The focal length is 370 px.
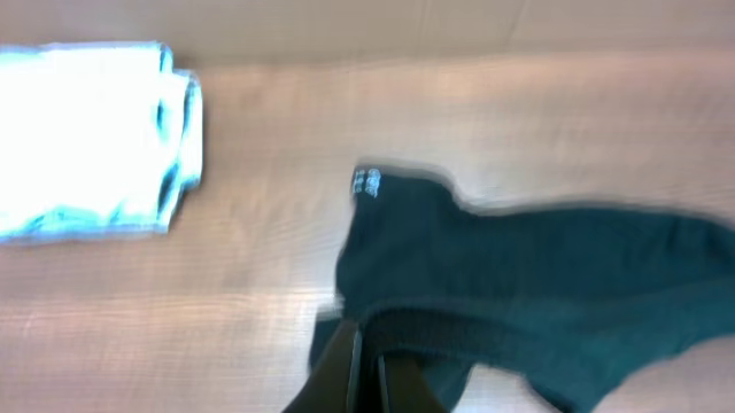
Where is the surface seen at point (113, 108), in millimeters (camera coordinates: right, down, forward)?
(-313, -121, 451)

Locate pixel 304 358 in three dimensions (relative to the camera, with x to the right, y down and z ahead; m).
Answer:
(-0.077, 0.181, 0.445)

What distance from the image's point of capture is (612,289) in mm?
442

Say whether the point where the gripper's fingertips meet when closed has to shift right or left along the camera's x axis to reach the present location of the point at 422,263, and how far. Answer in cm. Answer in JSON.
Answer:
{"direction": "right", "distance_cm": 6.7}

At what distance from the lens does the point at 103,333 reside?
455 mm

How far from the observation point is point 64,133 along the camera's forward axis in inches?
17.40

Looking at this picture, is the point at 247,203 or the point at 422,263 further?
the point at 247,203

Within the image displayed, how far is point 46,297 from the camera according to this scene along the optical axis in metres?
0.47

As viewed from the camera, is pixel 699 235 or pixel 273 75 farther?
pixel 273 75

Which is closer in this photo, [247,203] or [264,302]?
[264,302]

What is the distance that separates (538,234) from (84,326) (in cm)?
58.7

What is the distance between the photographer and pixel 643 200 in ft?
1.72

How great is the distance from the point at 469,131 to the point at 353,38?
9.11 inches

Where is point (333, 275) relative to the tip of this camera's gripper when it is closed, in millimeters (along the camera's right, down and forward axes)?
(-45, 55, 387)

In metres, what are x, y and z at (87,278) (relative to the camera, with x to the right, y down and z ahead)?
(-0.367, 0.092, 0.481)

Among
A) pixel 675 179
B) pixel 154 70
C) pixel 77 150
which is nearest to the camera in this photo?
pixel 77 150

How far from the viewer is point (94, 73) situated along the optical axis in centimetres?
46.2

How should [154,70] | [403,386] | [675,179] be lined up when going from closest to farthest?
[403,386] → [154,70] → [675,179]

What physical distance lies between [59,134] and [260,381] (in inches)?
14.93

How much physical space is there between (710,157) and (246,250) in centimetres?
68.4

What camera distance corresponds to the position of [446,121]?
22.59 inches

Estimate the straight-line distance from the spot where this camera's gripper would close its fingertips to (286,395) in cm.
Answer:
39.3

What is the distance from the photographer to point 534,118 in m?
0.57

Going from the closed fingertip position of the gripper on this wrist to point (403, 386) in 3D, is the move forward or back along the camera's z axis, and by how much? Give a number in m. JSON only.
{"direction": "back", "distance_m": 0.033}

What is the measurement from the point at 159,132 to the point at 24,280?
0.26 m

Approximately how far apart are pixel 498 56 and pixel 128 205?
1.939 ft

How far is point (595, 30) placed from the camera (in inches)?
23.14
